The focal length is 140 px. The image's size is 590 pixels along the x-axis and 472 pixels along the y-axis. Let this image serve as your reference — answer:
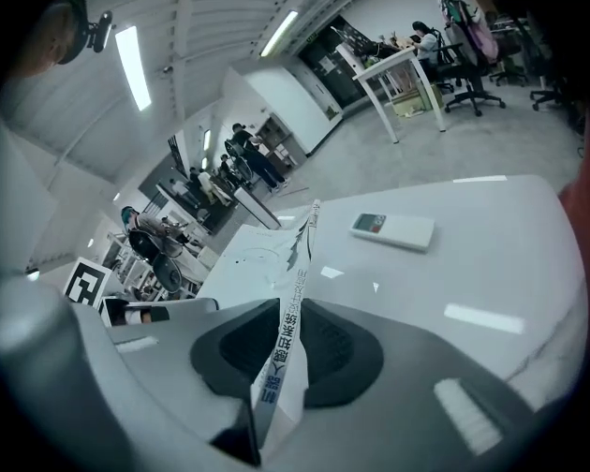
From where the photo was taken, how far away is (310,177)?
207.8cm

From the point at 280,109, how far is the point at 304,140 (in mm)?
881

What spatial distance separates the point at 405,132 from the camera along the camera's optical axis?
1096 mm

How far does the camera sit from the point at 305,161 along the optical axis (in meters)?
2.886

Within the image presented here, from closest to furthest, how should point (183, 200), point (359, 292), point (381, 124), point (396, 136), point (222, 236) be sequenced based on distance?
point (359, 292) < point (396, 136) < point (381, 124) < point (222, 236) < point (183, 200)

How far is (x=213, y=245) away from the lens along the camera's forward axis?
290.9 cm

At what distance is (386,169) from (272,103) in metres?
2.804

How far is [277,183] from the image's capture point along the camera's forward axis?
8.856 feet

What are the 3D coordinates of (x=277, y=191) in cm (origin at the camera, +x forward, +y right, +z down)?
(277.5, -35.0, -90.3)

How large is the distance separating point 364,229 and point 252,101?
366.5cm

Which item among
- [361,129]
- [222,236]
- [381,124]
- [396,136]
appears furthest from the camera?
[222,236]

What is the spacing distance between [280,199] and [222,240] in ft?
5.501

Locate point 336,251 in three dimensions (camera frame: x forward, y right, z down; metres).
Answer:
(0.304, 0.091, 0.034)

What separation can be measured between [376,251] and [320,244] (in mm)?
141

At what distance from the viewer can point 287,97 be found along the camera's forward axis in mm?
2408

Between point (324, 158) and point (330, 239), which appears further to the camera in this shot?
point (324, 158)

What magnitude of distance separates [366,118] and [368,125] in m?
0.604

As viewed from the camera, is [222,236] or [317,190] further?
[222,236]

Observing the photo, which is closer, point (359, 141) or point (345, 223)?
point (345, 223)

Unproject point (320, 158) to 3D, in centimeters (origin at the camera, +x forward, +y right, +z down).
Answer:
(236.5, 47.7, -140.6)

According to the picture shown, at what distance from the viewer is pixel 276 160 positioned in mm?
3147

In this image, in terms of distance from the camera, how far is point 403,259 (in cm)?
19.5

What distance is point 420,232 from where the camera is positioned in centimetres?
18.2
